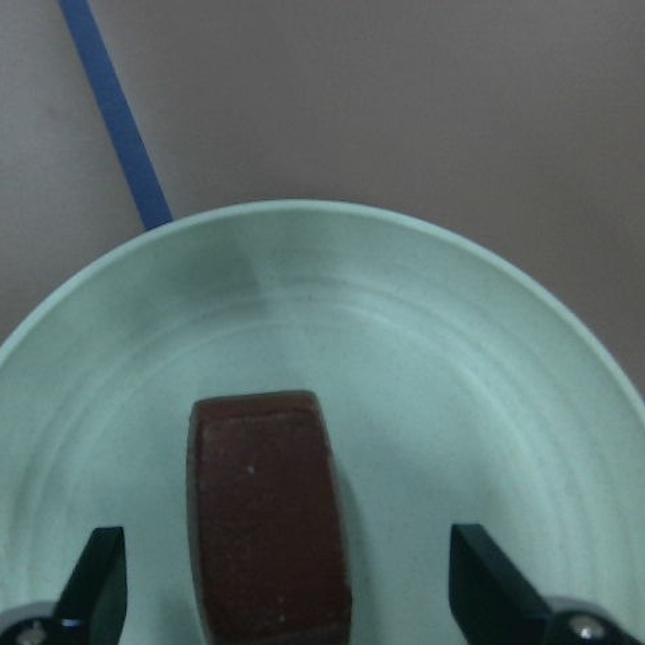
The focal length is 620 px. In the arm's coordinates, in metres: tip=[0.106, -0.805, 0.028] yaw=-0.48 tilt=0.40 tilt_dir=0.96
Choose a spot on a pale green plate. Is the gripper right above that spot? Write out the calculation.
Pale green plate: at (407, 351)
Where the gripper would land: (284, 547)
Error right in the picture ≈ 0.042 m
Error up in the picture ≈ 0.056 m
Picture right, in the arm's axes = (cos(yaw), sin(yaw)) = (cos(-0.48), sin(-0.48)) = (0.887, -0.462)
Picture up, in the arm's axes = (-sin(yaw), cos(yaw)) = (0.462, 0.887)
Move = error right · picture right + error up · picture up = 0.042 · (0.887, -0.462) + 0.056 · (0.462, 0.887) = (0.063, 0.030) m
Target = tip + move = (0.106, -0.805) + (0.063, 0.030) = (0.169, -0.775) m
Length of the move = √(0.063² + 0.030²) = 0.070 m
Lined up (within 0.02 m)? 0.070 ≥ 0.02, so no
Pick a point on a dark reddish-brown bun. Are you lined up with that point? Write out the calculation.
Dark reddish-brown bun: at (269, 509)
Where the gripper would land: (284, 547)
Error right in the picture ≈ -0.006 m
Error up in the picture ≈ 0.009 m
Picture right, in the arm's axes = (cos(yaw), sin(yaw)) = (cos(-0.48), sin(-0.48)) = (0.887, -0.462)
Picture up, in the arm's axes = (-sin(yaw), cos(yaw)) = (0.462, 0.887)
Move = error right · picture right + error up · picture up = -0.006 · (0.887, -0.462) + 0.009 · (0.462, 0.887) = (-0.001, 0.011) m
Target = tip + move = (0.106, -0.805) + (-0.001, 0.011) = (0.105, -0.794) m
Length of the move = √((-0.001)² + 0.011²) = 0.011 m
Lined up (within 0.02 m)? 0.011 < 0.02, so yes
